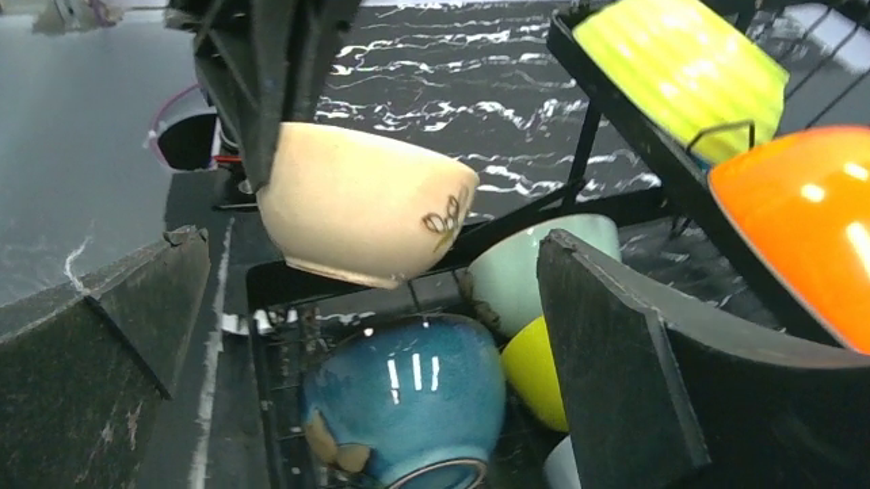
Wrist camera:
Q: Advance the TCP 4.2 cm along its approach direction: would it remain short of the blue flower bowl near (404, 394)?
A: no
Q: Advance the TCP 5 cm along its approach direction: would it remain short of the beige bowl near (363, 197)?
A: yes
Q: How far to the left or right of where the gripper is pointing is the beige bowl near (363, 197) in cm? Reply in plain English.
A: Around 0.6 cm to the left.
Q: For the next grasp on the blue flower bowl near (404, 394), shift left or shift right? Reply in plain English.
A: Right, as far as I can tell.
